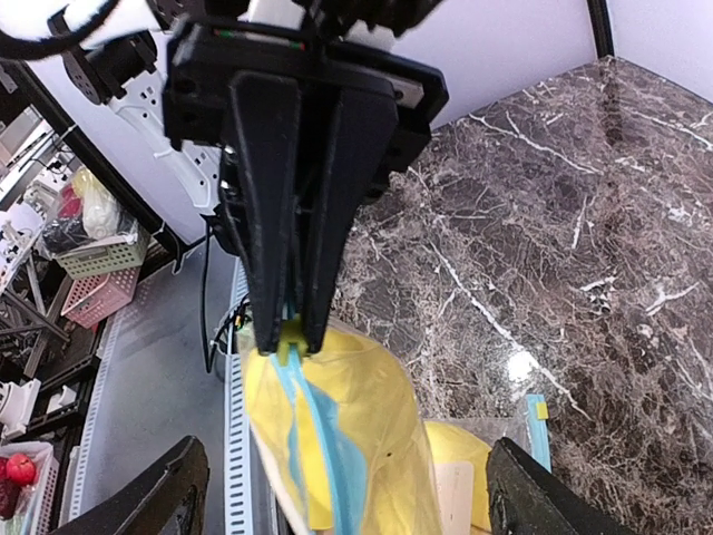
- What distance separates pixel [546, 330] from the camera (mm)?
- 322 millimeters.
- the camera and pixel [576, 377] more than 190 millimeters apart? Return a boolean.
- true
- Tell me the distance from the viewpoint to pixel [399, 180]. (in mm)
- It's about 584 millimeters away.
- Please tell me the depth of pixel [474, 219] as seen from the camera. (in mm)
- The camera is 457 millimeters from pixel [474, 219].
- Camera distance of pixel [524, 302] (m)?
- 0.353 meters.
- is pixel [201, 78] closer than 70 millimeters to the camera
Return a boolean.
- false
